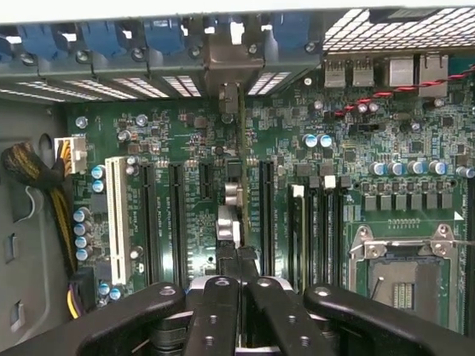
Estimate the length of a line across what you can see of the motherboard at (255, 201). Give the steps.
True size ≈ 27.4 cm
Endpoints: (74, 201), (468, 203)
Size in pixels = √((468 − 74)² + (203 − 201)²) = 394 px
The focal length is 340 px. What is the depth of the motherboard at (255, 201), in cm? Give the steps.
Distance = focal length × true size / size in pixels = 340 × 27.4 / 394 = 23.6 cm
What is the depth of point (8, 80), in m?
0.128
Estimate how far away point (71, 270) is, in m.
0.234
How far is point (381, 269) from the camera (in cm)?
23.3
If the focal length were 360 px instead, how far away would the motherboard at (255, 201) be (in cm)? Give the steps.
Distance = focal length × true size / size in pixels = 360 × 27.4 / 394 = 25.0 cm
